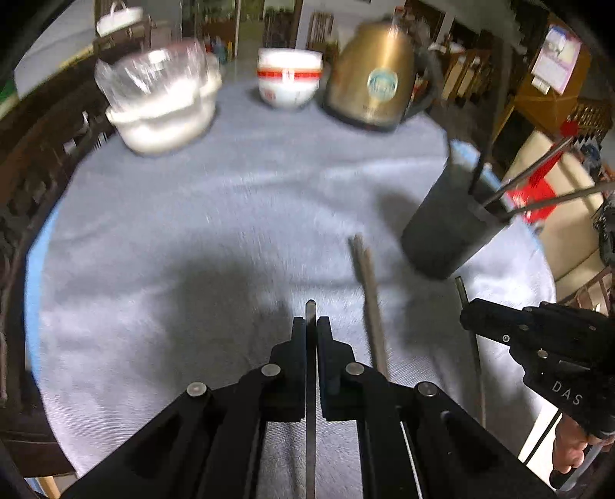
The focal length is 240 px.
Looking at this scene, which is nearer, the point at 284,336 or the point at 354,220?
the point at 284,336

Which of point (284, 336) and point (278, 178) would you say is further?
point (278, 178)

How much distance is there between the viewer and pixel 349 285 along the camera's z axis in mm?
204

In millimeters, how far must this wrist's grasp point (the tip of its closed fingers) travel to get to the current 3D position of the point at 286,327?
52

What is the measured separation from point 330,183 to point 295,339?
217 millimetres

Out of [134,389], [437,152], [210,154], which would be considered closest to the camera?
[134,389]

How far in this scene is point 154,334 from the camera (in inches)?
6.14

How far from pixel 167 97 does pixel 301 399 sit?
0.322 m

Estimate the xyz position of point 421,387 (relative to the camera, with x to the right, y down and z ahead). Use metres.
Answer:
(0.038, 0.041, 0.064)

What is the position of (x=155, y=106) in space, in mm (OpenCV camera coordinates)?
(-182, -191, 192)

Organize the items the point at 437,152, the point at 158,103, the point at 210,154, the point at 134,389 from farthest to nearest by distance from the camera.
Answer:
the point at 437,152
the point at 210,154
the point at 158,103
the point at 134,389

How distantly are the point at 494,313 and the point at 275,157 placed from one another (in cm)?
28.8

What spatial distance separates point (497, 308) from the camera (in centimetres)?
12.2

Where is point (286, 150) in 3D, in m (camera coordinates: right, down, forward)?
(-0.028, -0.154, 0.293)

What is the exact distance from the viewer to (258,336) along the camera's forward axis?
17.2cm

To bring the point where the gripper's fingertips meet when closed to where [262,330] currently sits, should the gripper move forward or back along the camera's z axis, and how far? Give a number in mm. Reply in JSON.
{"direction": "forward", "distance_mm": 44}

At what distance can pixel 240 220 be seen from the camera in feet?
0.732

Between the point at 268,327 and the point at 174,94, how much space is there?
28.7 cm

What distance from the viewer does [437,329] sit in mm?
195

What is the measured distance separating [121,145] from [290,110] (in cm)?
31.2

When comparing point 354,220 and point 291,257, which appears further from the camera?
point 354,220

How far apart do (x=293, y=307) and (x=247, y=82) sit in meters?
0.565

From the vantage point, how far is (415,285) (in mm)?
215

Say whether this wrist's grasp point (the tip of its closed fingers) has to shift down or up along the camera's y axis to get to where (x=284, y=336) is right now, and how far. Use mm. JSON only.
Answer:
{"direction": "down", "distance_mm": 21}

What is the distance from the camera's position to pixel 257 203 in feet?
0.779

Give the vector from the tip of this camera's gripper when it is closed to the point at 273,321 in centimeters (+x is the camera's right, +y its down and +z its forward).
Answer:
(-2.6, 1.0, 4.9)

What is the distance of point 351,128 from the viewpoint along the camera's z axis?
358 mm
